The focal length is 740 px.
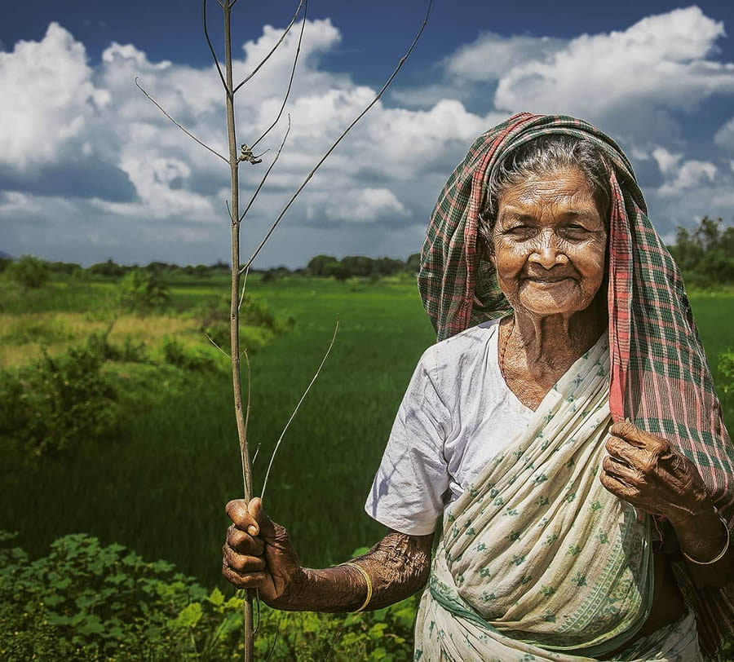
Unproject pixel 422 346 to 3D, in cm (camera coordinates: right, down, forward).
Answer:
(104, 29, 1371)

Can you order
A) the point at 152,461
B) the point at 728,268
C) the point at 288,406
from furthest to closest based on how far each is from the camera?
the point at 288,406
the point at 152,461
the point at 728,268

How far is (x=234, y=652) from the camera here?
131 inches

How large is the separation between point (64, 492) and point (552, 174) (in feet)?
16.2

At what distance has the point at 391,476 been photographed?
6.09ft

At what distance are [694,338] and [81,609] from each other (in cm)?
333

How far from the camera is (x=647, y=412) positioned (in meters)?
1.64

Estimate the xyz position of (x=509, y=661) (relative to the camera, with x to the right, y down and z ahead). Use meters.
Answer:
(0.33, 0.76, 1.71)

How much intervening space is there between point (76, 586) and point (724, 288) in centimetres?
460

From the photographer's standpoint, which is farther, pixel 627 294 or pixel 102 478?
pixel 102 478

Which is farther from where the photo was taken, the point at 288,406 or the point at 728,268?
the point at 288,406

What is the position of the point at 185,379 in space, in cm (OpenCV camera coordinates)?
(-255, 68, 1041)

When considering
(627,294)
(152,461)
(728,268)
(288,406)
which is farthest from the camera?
(288,406)

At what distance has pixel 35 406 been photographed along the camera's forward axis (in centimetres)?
669

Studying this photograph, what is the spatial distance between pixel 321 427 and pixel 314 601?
554 centimetres

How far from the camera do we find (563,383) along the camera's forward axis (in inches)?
67.6

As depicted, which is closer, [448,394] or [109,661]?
[448,394]

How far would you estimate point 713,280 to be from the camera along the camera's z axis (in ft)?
17.2

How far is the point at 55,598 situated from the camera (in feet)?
11.8

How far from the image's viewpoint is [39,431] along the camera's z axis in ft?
21.4

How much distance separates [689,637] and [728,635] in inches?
5.4

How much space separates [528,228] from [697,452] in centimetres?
62

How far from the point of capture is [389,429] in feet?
24.2
